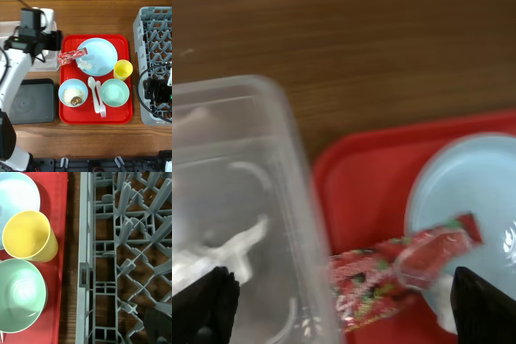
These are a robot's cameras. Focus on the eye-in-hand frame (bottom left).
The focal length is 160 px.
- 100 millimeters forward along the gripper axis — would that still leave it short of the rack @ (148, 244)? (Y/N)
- Y
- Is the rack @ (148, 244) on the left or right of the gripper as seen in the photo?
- Right
